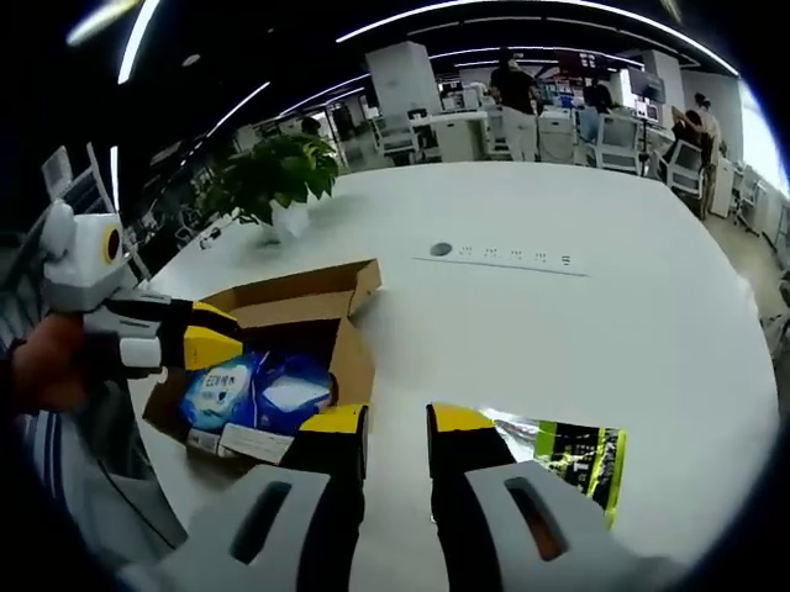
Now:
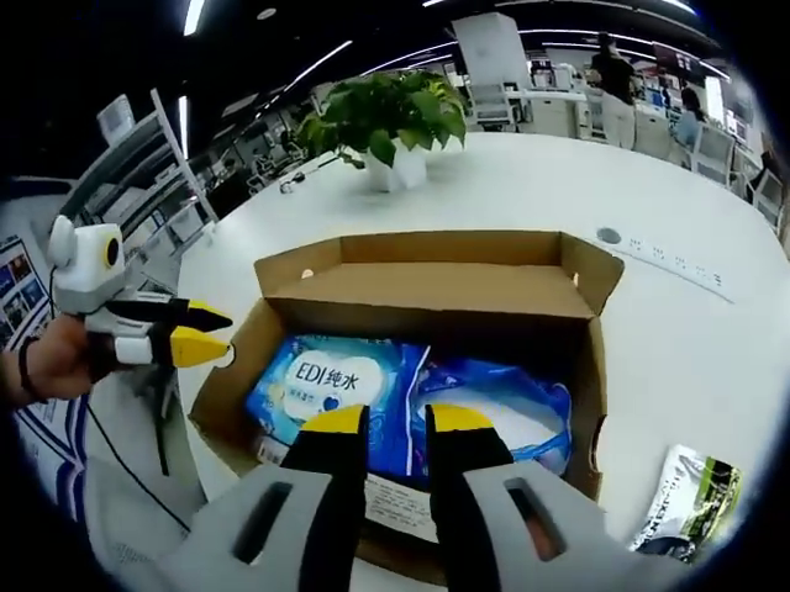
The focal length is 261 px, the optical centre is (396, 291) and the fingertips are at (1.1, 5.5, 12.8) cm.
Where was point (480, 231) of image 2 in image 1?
[313, 270]
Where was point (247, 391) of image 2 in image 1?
[179, 398]
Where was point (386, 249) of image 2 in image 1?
[261, 293]
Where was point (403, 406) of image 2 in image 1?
[251, 388]
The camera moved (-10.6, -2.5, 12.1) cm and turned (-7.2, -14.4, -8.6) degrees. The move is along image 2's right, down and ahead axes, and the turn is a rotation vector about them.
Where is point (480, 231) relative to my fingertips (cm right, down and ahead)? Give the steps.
In image 1: (313, 270)
Lens distortion: too large to triangulate
Depth by eye ≈ 28.1 cm
Right of the camera ≈ 9.6 cm
Down from the camera ≈ -6.9 cm
Offset = (right, down, depth) - fingertips = (9.6, -6.9, 28.1) - (1.1, 5.5, 12.8) = (8.5, -12.4, 15.3) cm
Between the fingers? no
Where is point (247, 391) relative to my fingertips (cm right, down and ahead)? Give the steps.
In image 1: (179, 398)
Lens distortion: too large to triangulate
Depth by eye ≈ 21.8 cm
Right of the camera ≈ -15.0 cm
Down from the camera ≈ 10.1 cm
Offset = (right, down, depth) - fingertips = (-15.0, 10.1, 21.8) - (1.1, 5.5, 12.8) = (-16.1, 4.6, 9.0) cm
Between the fingers? no
